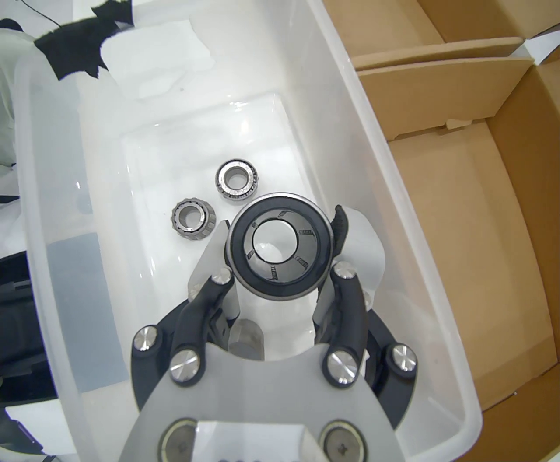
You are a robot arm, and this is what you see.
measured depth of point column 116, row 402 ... 17.5 centimeters
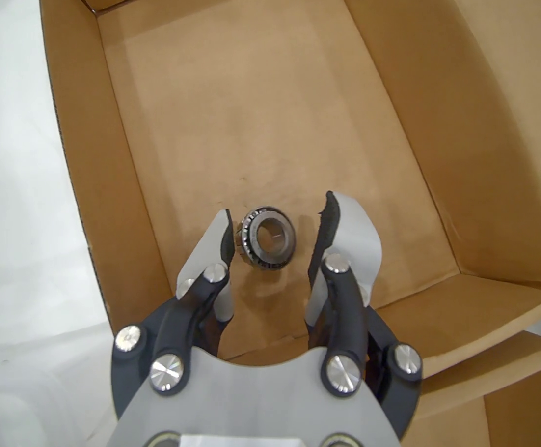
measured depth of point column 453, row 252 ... 16.0 centimeters
